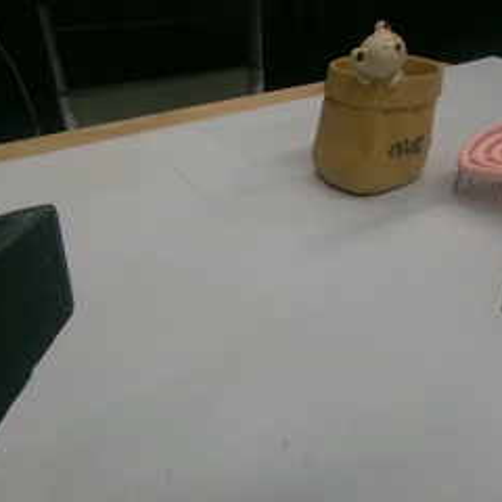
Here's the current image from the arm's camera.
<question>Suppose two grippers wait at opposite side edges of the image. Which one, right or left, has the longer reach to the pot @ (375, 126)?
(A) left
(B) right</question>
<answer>A</answer>
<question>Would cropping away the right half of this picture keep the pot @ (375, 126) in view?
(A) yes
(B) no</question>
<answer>B</answer>
